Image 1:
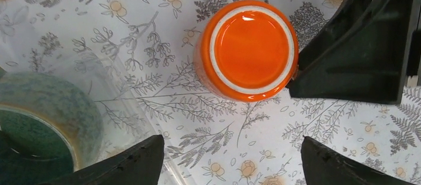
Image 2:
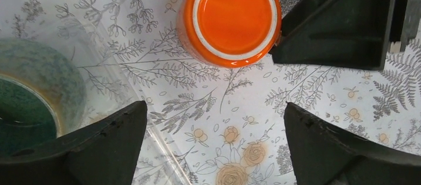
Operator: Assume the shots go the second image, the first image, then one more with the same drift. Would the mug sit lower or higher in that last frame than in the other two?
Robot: lower
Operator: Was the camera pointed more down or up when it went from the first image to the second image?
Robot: down
